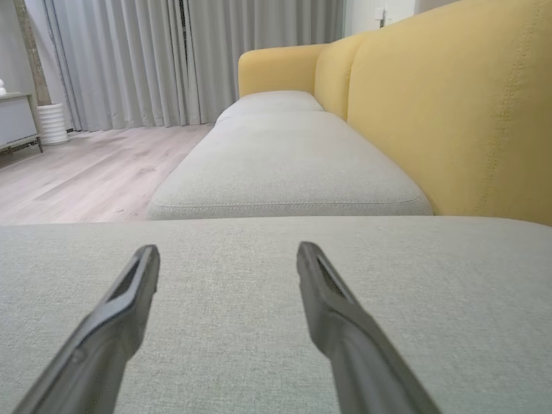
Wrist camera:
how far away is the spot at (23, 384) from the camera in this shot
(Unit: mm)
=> It's 204 mm away.
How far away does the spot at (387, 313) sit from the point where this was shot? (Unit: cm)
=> Roughly 28.5 cm.
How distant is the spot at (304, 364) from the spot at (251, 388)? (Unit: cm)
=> They're about 4.2 cm apart.
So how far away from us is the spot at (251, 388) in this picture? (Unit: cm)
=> Somewhere near 21.4 cm.
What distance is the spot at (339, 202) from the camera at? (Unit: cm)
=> Its depth is about 64.8 cm.
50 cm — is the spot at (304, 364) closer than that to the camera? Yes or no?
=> yes
